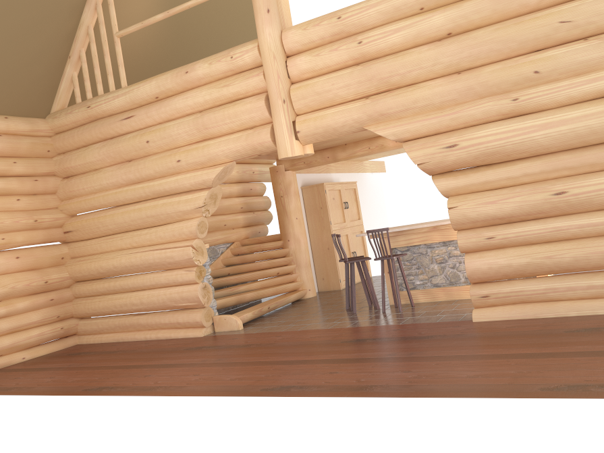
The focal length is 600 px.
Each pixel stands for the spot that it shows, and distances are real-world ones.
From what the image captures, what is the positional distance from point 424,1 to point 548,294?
4048 millimetres

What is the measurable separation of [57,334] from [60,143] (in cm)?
361

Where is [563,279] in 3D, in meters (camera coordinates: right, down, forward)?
(3.15, 0.63, 7.28)

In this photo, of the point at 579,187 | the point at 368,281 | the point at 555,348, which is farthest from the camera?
the point at 368,281

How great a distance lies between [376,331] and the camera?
8.06 meters

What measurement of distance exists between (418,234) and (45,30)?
24.2 ft

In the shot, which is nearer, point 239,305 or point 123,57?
point 123,57

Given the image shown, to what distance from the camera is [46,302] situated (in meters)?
10.9

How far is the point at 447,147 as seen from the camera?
7715 mm

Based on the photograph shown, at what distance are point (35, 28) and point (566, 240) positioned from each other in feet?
29.8

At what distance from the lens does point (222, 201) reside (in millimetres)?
12976

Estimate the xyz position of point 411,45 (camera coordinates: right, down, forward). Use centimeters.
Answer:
(147, -243, 805)

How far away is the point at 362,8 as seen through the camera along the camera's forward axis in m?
8.21

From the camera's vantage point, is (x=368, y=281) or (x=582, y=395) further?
(x=368, y=281)

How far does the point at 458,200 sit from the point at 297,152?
2470mm

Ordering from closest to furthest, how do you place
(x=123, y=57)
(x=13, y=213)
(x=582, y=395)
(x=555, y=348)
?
1. (x=582, y=395)
2. (x=555, y=348)
3. (x=13, y=213)
4. (x=123, y=57)

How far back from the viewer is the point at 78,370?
28.4 feet

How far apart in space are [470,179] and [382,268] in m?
2.36

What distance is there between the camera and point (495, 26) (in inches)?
293

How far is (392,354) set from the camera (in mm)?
6660

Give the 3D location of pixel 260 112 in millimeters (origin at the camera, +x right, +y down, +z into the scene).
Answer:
(-639, -1739, 9102)

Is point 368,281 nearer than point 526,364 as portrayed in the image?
No

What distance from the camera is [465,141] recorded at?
7602 mm
